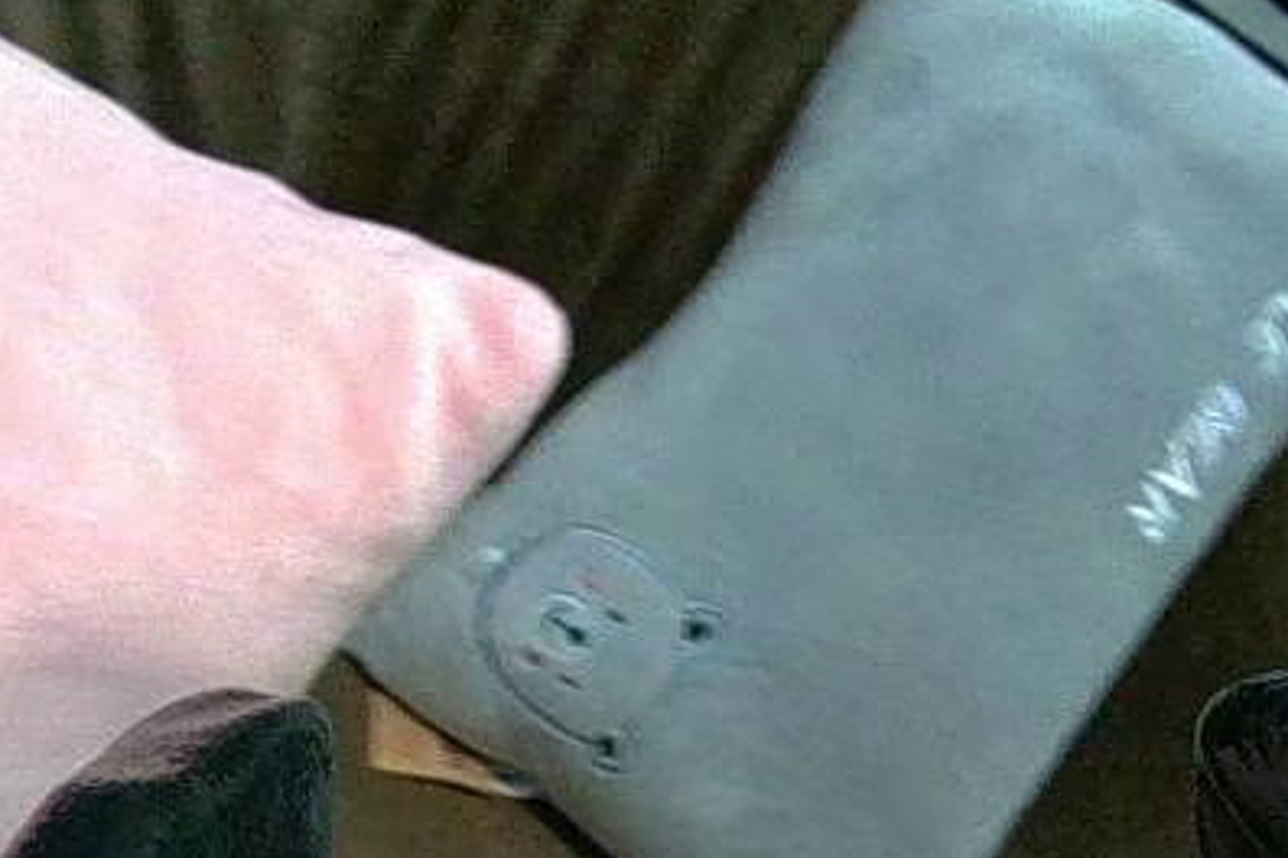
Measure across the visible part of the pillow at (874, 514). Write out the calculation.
Physical span ≈ 39.1 cm
Edge pixels: (614, 854), (1234, 47)
Apparent span = √((1234 - 614)² + (854 - 47)²) = 1018 px
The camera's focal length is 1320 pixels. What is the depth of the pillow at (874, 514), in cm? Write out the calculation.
Depth = focal length × physical span / apparent span = 1320 × 39.1 / 1018 = 50.7 cm
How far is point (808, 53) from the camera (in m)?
0.626
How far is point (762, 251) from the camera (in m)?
0.523
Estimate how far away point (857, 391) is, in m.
0.483
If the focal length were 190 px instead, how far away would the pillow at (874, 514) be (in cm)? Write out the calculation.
Depth = focal length × physical span / apparent span = 190 × 39.1 / 1018 = 7.3 cm
